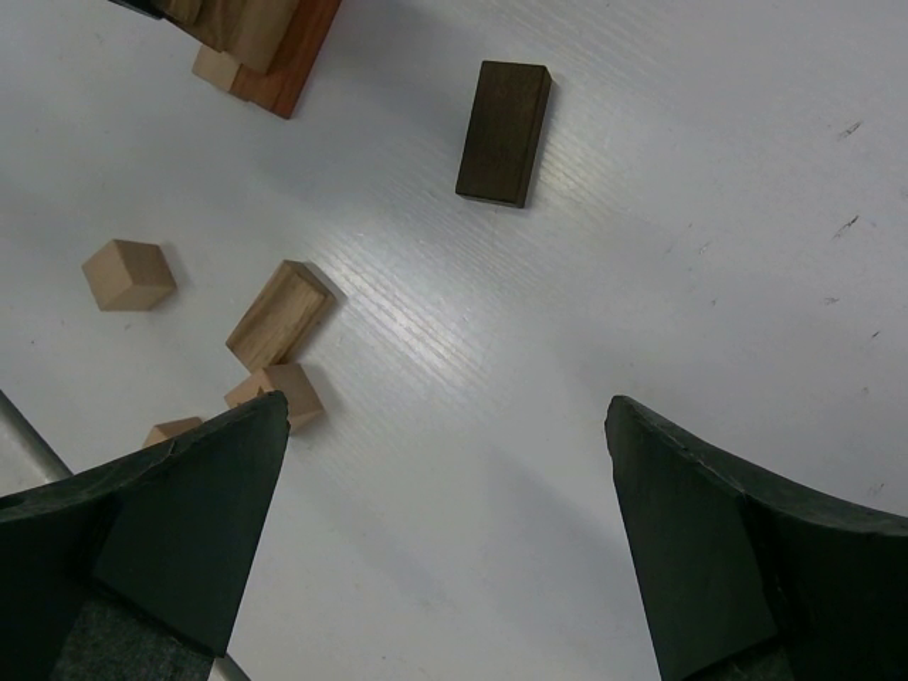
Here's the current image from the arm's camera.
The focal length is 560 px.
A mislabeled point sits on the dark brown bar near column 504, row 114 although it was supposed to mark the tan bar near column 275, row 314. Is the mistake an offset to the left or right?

right

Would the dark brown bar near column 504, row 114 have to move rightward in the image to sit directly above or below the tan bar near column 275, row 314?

no

